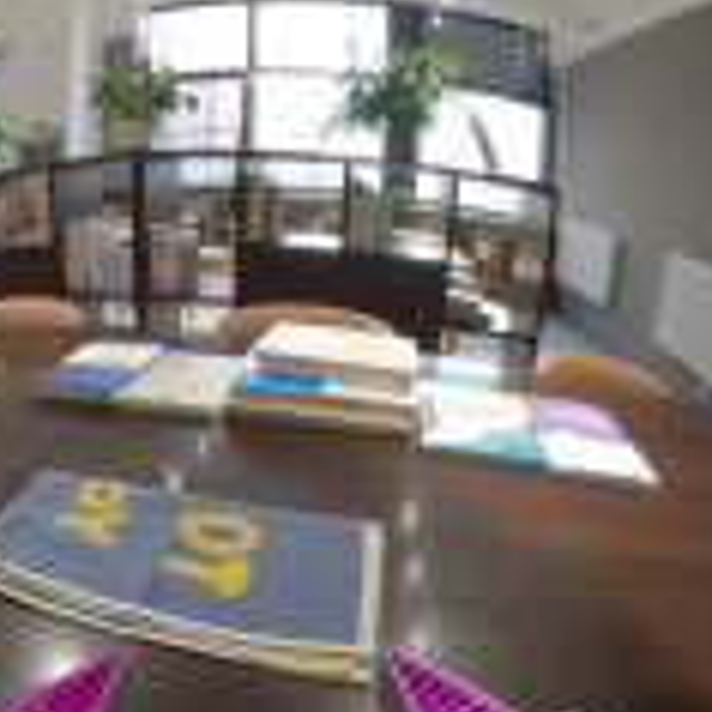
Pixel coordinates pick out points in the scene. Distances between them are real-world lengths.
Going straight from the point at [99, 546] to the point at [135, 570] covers 49 millimeters.
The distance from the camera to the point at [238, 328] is 1121 millimeters.
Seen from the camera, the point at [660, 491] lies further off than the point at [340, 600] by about 274 millimeters.
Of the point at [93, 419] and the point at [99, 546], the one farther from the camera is the point at [93, 419].
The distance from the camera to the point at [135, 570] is 380 millimeters.
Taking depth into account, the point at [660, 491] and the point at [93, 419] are 827 millimeters apart.
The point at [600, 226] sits 4725 millimeters from the camera.
